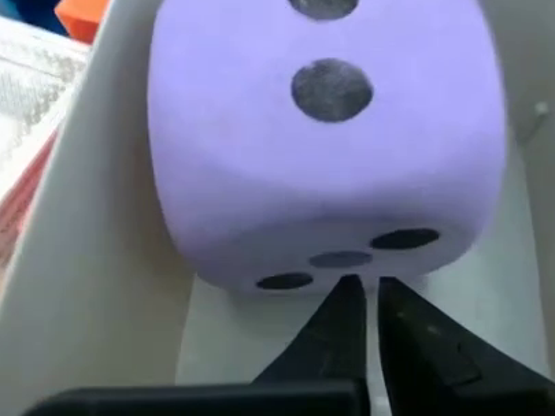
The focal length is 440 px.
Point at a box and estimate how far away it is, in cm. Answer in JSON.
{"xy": [111, 319], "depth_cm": 10.7}
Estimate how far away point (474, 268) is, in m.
0.16
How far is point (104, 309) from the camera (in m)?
0.10
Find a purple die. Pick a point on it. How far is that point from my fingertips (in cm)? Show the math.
Where the fingertips would meet: pixel (374, 293), depth ≈ 10.9 cm
Purple die: pixel (326, 112), depth ≈ 8.0 cm
Ahead = object depth - fingertip depth = 8.0 - 10.9 = -2.9 cm
Right of the fingertips ≈ -1.1 cm
Down from the fingertips ≈ -3.8 cm
Straight-line distance = √(ahead² + right² + down²) = √((-2.9)² + (-1.1)² + (-3.8)²) = 4.9 cm
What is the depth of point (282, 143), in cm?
7.8
